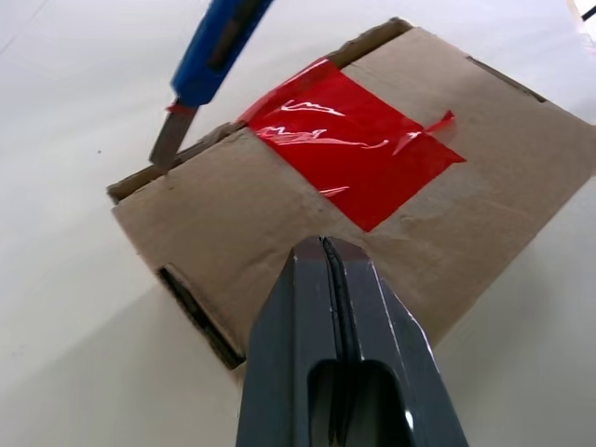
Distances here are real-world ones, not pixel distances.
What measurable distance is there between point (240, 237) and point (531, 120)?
115 mm

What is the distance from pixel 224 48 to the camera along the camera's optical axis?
102mm

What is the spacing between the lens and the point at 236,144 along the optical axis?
0.131 meters

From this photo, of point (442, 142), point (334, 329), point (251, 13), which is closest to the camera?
point (334, 329)

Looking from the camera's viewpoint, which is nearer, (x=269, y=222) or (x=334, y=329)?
(x=334, y=329)

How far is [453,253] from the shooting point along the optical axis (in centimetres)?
10.7

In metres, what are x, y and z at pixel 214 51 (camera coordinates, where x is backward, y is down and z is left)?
(-0.102, -0.049, 0.023)

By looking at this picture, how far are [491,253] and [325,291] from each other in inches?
2.59

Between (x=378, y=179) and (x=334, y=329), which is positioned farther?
(x=378, y=179)

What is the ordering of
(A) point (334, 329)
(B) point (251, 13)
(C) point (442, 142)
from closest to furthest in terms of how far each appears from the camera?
(A) point (334, 329) → (B) point (251, 13) → (C) point (442, 142)

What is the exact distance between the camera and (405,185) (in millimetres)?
120

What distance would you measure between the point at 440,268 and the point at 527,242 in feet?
0.101

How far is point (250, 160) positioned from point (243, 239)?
3.1 centimetres

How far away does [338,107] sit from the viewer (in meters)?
0.139

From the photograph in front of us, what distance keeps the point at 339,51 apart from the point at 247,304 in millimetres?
119

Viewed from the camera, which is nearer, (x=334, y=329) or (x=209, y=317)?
(x=334, y=329)

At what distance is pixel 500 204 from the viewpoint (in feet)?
0.381

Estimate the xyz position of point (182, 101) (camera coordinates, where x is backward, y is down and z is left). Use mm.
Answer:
(-115, -39, 36)

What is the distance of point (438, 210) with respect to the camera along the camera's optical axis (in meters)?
0.115

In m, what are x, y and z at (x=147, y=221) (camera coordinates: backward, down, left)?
(-0.116, -0.001, 0.048)

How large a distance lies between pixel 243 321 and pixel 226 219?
1.30 inches

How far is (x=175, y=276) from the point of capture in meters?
0.107

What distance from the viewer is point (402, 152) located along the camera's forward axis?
5.02 inches
